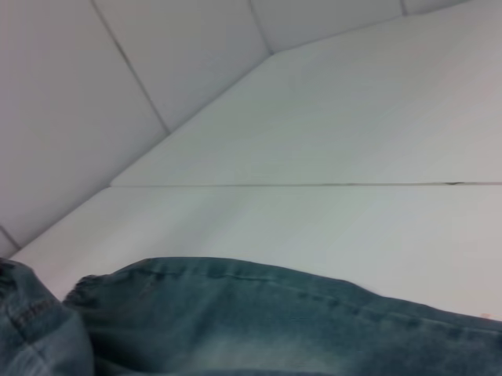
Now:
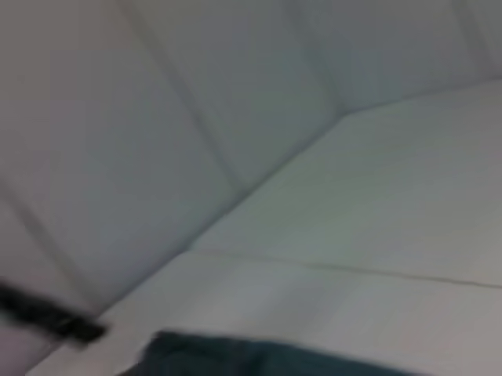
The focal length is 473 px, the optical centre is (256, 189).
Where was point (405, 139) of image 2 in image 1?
[308, 80]
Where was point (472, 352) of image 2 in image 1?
[340, 239]
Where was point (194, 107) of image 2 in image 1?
[101, 48]
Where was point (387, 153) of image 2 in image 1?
[291, 92]
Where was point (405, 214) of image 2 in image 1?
[301, 141]
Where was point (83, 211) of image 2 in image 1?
out of view
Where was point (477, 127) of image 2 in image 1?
[368, 65]
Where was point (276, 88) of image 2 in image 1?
[187, 31]
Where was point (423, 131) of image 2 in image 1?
[323, 72]
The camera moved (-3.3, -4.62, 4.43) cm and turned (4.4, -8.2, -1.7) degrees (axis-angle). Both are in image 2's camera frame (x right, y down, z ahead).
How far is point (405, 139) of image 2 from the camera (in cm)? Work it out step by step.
In image 1: (308, 80)
Lens distortion: small
With the camera's turn undone = (308, 80) rotated by (-4.4, 8.2, 1.7) degrees = (380, 118)
Shift in x = 380 - 405 = -25 px
Pixels from centre = 380 - 256 = 124 px
Depth = (focal length * move right - pixels from centre * move ahead) / shift = (473 * (-3.3) - 124 * 4.43) / (-25) = (-1560.9 - 549.32) / (-25) = -2110.22 / (-25) = 84.4 cm
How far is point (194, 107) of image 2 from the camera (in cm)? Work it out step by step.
In image 1: (101, 48)
Lens distortion: small
With the camera's turn undone = (101, 48) rotated by (-4.4, 8.2, 1.7) degrees = (179, 88)
Shift in y = 88 - 107 = -19 px
Pixels from centre = 88 - 189 = -101 px
Depth = (focal length * move down - pixels from centre * move ahead) / shift = (473 * (-4.62) - (-101) * 4.43) / (-19) = (-2185.26 - (-447.43)) / (-19) = -1737.83 / (-19) = 91.5 cm
